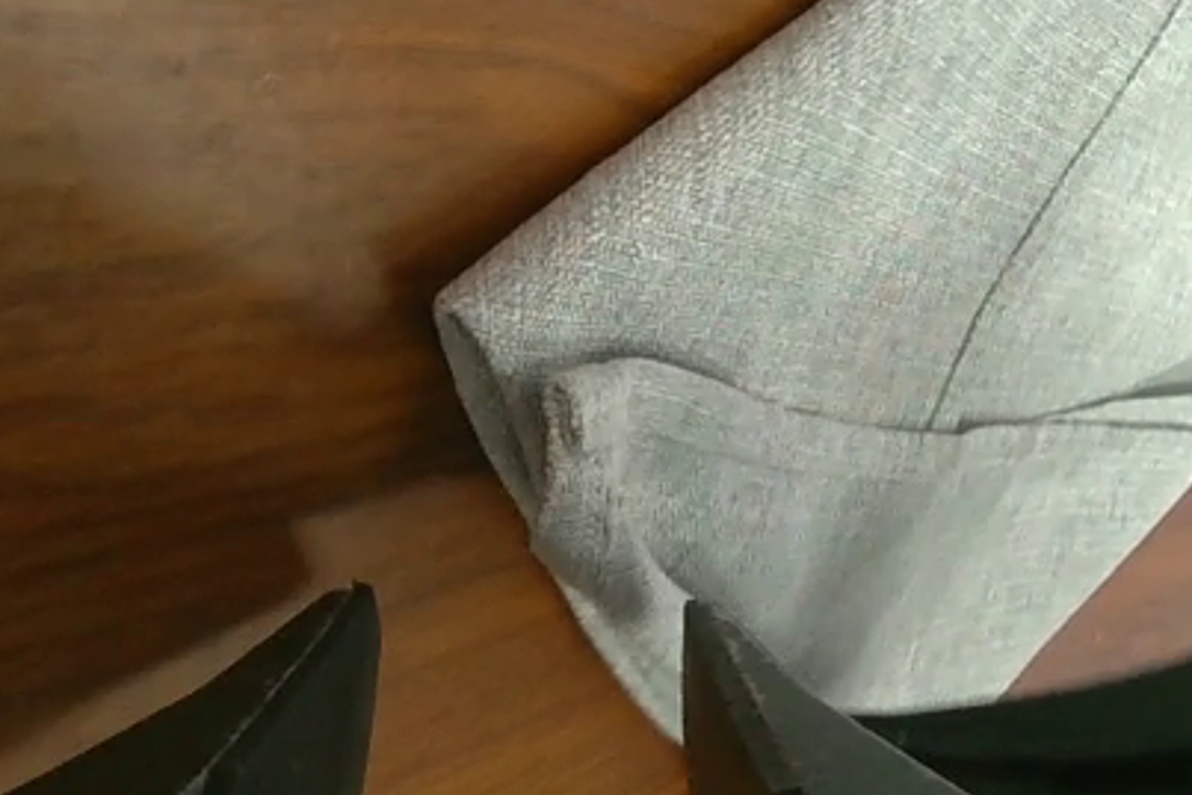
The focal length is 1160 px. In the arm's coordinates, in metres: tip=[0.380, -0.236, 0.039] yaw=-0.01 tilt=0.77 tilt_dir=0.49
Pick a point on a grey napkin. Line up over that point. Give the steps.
Grey napkin: at (862, 362)
Spot straight below the gripper: (410, 534)
Offset right in the picture ≈ 0.101 m
Offset up in the picture ≈ -0.001 m
Picture right, in the arm's axes = (cos(yaw), sin(yaw)) = (cos(-0.01), sin(-0.01)) = (1.000, -0.010)
Picture up, in the arm's axes = (-sin(yaw), cos(yaw)) = (0.010, 1.000)
Move = offset right × picture right + offset up × picture up = 0.101 × (1.000, -0.010) + (-0.001) × (0.010, 1.000) = (0.101, -0.002) m
New position = tip + move = (0.380, -0.236) + (0.101, -0.002) = (0.481, -0.238) m
Distance to move = √(0.101² + (-0.002)²) = 0.101 m
Already lined up (within 0.02 m)? 0.101 ≥ 0.02, so no
